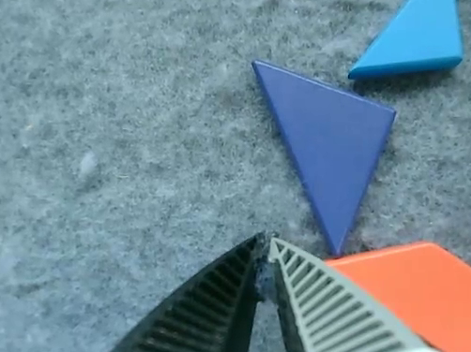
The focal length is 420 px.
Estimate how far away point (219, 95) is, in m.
0.140
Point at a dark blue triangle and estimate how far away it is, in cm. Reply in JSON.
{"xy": [329, 138], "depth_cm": 12.6}
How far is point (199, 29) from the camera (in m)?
0.142
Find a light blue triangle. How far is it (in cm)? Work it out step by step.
Location: (418, 29)
Edges: (396, 15), (457, 64)
Apparent size = √((457 - 396)² + (64 - 15)²) = 78 px
Real size ≈ 2.3 cm
Depth = focal length × real size / apparent size = 420 × 2.3 / 78 = 12.4 cm
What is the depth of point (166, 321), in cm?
9.0
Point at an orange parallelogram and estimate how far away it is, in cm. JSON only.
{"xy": [451, 300], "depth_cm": 11.9}
